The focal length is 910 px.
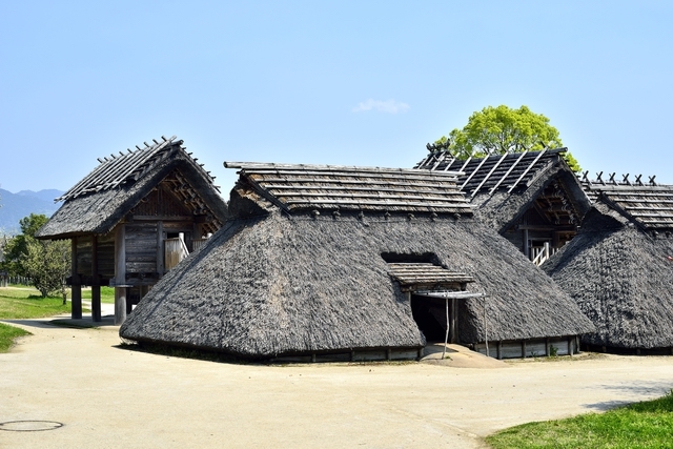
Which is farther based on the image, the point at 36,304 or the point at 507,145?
the point at 507,145

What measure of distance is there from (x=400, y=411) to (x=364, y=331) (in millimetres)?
7347

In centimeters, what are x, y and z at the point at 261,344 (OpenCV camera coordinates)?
(-167, 267, 2027)

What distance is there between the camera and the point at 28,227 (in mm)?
75375

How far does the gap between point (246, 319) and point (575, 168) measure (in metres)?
40.7

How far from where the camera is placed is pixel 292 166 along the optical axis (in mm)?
26375

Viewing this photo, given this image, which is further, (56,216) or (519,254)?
(56,216)

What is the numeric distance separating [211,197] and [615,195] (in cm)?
1434

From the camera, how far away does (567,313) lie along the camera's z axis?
25953 mm

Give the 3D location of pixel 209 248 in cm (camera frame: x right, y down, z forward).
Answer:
(-358, 68, 2572)

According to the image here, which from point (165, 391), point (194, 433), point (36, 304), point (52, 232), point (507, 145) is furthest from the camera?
point (507, 145)

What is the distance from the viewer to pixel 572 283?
29.0 meters

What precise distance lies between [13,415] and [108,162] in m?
24.9

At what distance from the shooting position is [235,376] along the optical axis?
18.4 metres

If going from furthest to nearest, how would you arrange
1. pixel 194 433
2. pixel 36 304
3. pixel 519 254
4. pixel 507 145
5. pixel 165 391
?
pixel 507 145
pixel 36 304
pixel 519 254
pixel 165 391
pixel 194 433

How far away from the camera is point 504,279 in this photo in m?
25.6

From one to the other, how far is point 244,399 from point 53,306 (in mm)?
30406

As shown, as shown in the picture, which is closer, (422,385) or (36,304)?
(422,385)

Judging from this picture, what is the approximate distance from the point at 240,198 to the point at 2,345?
745cm

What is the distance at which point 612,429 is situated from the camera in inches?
492

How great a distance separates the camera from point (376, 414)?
46.0ft

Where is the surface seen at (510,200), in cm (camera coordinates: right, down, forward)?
(652, -91, 3412)

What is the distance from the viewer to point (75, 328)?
3123cm
